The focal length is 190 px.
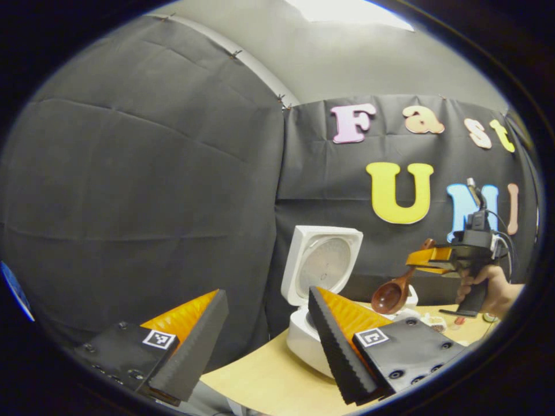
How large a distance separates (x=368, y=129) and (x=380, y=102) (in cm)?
29.4

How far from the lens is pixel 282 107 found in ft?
4.353

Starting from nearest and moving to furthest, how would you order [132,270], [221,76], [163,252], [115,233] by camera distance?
[115,233], [132,270], [163,252], [221,76]

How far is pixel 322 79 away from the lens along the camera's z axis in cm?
201.3

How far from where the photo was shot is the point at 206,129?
661 mm

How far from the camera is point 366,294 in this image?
769 millimetres

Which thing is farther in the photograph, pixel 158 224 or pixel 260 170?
pixel 260 170

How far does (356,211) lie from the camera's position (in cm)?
87.3

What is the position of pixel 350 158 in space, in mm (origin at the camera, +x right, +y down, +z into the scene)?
(411, -314, 944)

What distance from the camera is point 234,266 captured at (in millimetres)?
820

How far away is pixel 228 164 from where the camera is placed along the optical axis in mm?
798

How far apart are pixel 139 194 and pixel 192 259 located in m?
0.340

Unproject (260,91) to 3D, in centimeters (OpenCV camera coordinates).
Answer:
(-10.4, -91.0, 102.1)

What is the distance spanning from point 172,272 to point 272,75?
2918 mm

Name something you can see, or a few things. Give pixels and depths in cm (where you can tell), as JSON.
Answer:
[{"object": "rice cooker", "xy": [325, 263], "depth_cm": 48.9}, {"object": "spoon", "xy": [394, 292]}, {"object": "wooden table", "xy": [267, 378]}]

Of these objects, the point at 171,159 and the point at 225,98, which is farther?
the point at 225,98

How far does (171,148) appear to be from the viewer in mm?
529

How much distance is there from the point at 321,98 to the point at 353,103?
1.955m
